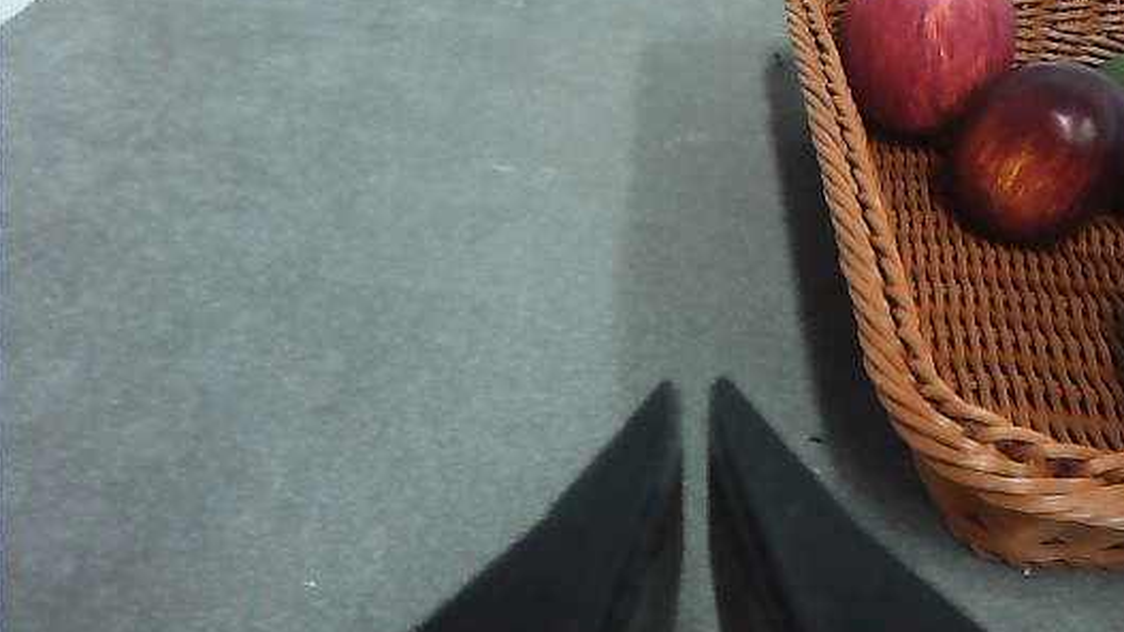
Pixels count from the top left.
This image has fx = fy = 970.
Which side of the image has the brown wicker basket at pixel (894, 306) in it, left or right?
right

To centre the brown wicker basket at pixel (894, 306) by trimming the frame, which side should I trim, left or right?
left

Panning which way, right or left, would bring the dark red fruit at pixel (1037, 150) through the centre of the view before it exits?
right

Measuring x from the photo's centre, increasing to the right, is the red apple's horizontal error positive or negative?
positive

